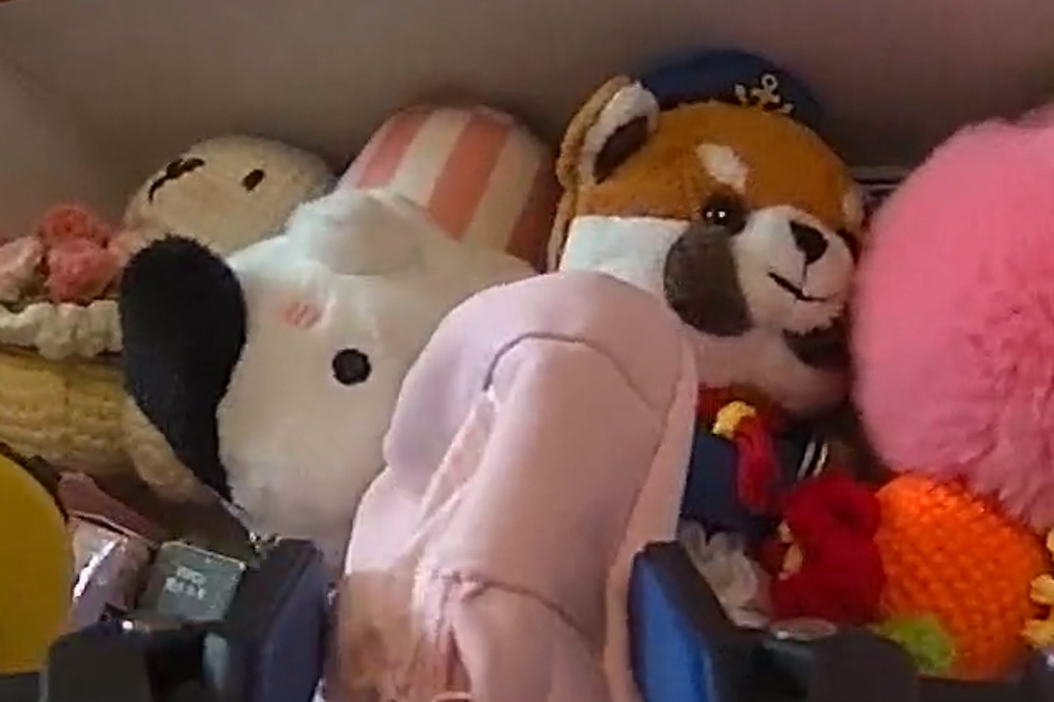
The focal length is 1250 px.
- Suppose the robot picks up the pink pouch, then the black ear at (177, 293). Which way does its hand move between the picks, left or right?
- left
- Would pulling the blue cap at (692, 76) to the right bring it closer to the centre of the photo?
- no
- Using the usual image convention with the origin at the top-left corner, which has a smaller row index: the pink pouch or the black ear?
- the black ear
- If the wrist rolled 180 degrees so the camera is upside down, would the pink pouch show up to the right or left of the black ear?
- left
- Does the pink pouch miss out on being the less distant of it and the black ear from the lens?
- no
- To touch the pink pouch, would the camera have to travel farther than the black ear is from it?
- no
